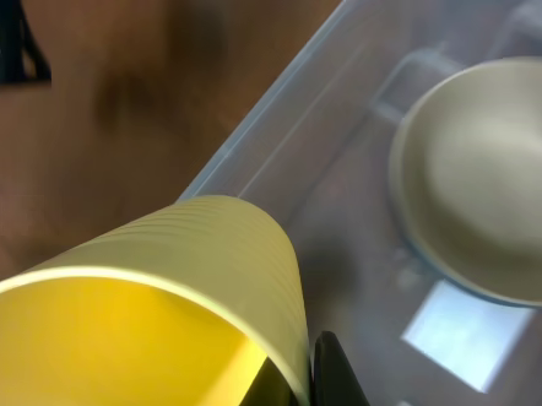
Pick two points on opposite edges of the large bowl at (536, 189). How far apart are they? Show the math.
Actual size: about 16.3 cm
Edge pixels: (535, 59), (535, 304)
Apparent size = 304 - 59 = 245 px
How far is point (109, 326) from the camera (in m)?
0.130
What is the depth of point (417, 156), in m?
0.307
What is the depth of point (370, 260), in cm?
34.9
